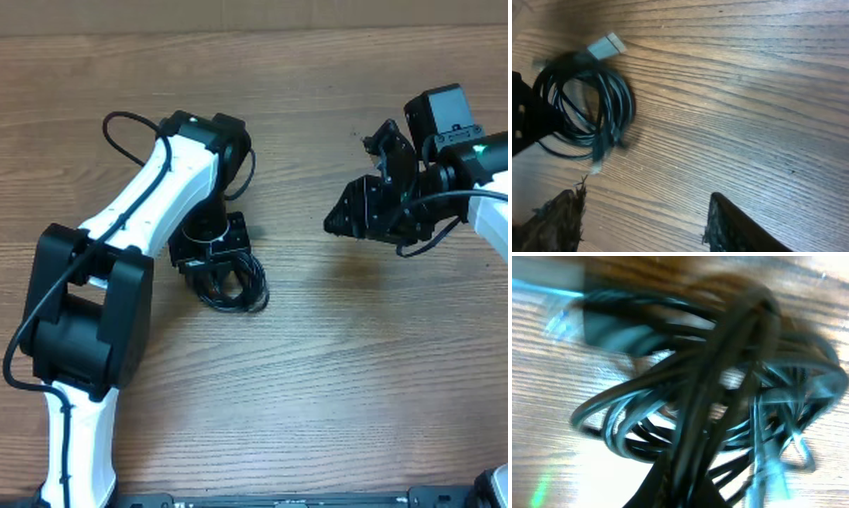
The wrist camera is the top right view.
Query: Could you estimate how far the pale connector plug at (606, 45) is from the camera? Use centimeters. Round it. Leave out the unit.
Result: 26
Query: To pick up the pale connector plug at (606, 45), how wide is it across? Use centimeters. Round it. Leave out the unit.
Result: 2
